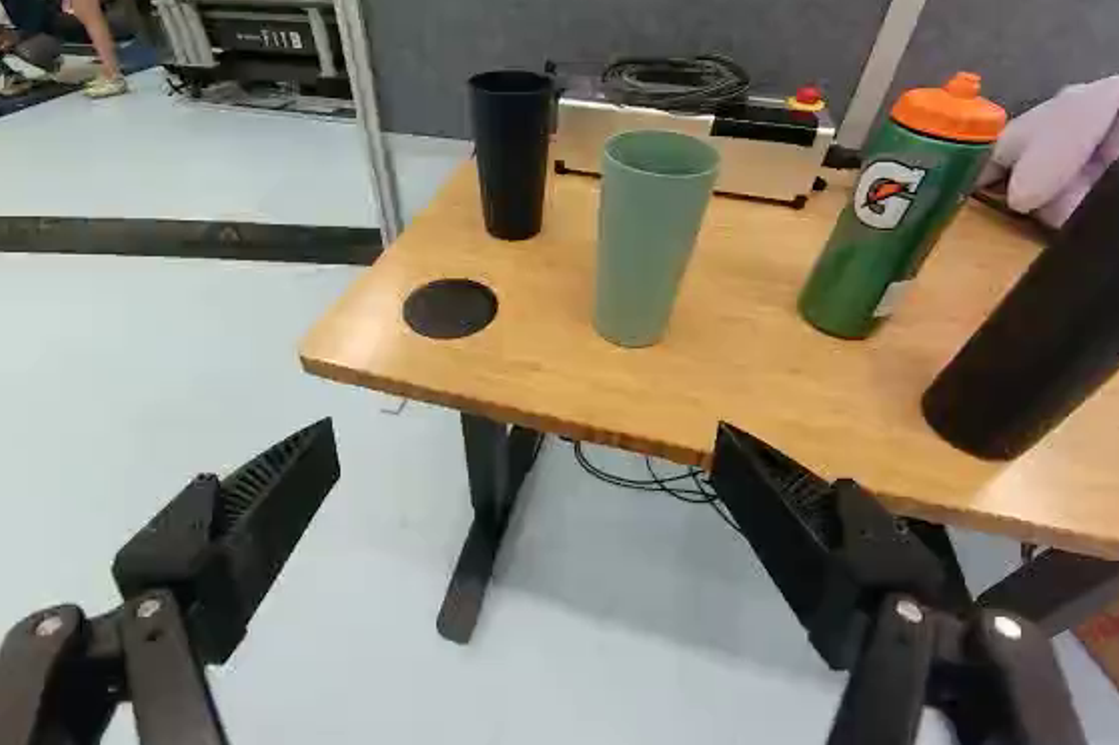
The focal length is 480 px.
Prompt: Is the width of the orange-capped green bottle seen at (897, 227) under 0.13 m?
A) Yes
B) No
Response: A) Yes

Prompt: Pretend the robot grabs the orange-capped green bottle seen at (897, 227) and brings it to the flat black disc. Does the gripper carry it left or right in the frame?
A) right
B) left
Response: B) left

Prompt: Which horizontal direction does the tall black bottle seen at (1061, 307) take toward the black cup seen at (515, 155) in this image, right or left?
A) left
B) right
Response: A) left

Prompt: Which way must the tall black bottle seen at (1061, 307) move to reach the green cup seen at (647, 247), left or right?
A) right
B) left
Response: B) left

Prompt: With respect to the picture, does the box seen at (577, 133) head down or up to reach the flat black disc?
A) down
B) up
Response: A) down

